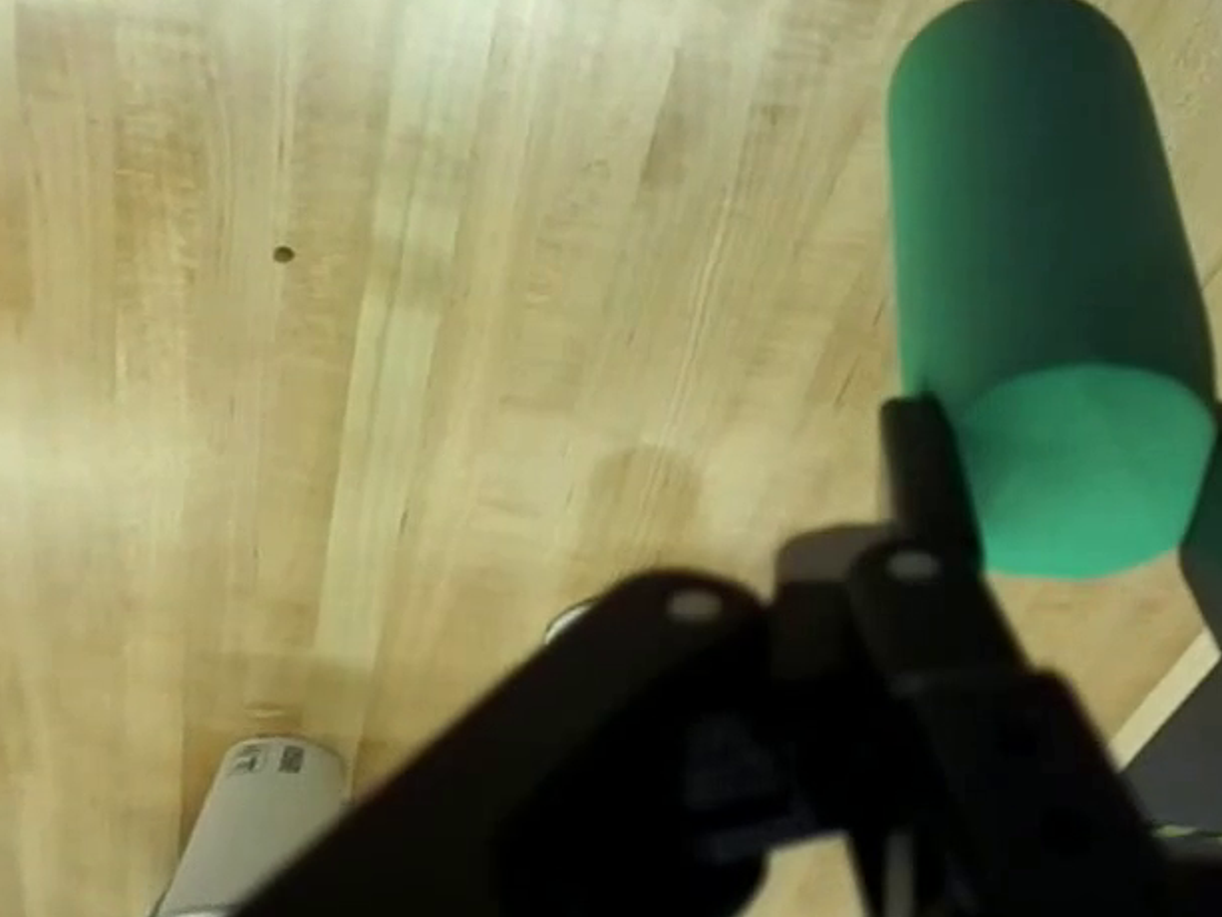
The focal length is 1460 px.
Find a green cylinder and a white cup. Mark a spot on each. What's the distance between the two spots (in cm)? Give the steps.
Green cylinder: at (1051, 309), depth: about 16.1 cm
White cup: at (282, 778), depth: about 67.5 cm
Gap across the image: about 34.1 cm
Depth gap = 67.5 - 16.1 = 51.4 cm
Total distance = sqrt(gap across the image^2 + depth gap^2) = sqrt(34.1^2 + 51.4^2) = 61.7 cm
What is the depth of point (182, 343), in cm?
51.3
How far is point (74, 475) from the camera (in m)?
0.559
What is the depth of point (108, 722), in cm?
67.6
